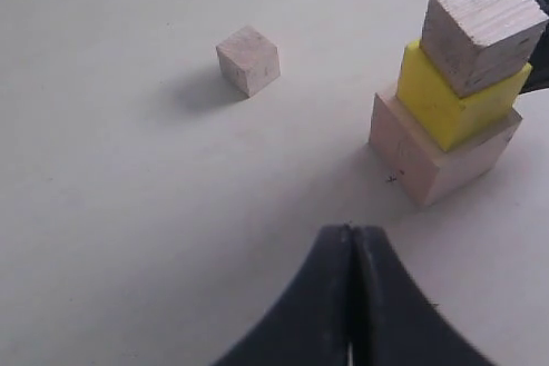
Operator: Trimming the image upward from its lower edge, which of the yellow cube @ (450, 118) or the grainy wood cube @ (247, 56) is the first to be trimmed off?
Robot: The yellow cube.
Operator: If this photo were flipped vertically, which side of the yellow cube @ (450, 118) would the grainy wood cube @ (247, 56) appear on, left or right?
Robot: Left.
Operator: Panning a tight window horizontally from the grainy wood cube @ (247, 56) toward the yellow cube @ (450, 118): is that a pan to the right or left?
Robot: Right.
